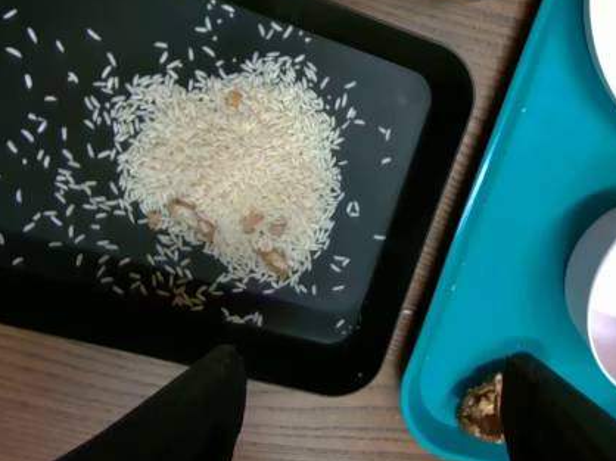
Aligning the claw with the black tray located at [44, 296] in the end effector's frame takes 0.170 meters left and 0.080 meters down.
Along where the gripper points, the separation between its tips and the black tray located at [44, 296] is 0.127 meters.
